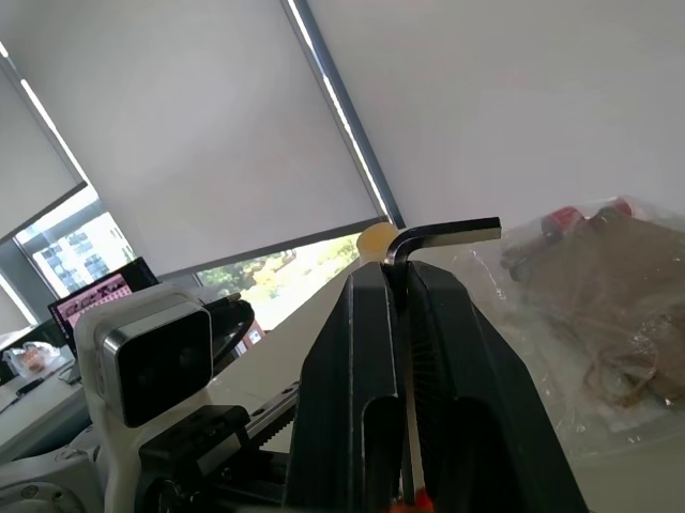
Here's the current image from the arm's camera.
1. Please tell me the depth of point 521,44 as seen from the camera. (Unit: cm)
62.2 centimetres or so.
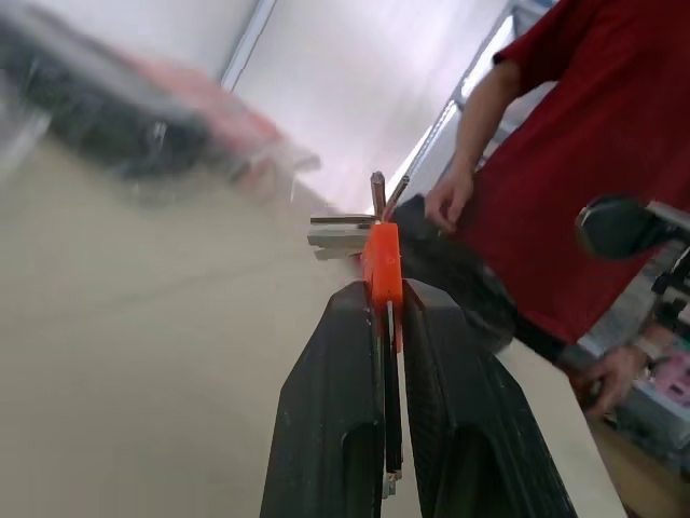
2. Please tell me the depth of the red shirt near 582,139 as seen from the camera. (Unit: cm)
67.1 centimetres or so.
